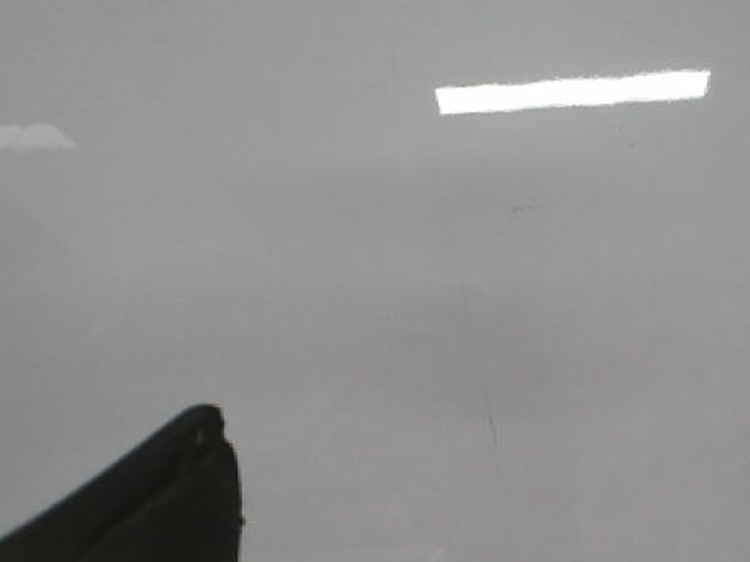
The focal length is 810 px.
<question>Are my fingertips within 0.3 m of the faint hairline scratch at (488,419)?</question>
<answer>yes</answer>
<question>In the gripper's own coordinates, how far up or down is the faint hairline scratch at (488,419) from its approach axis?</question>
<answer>down: 0.121 m</answer>
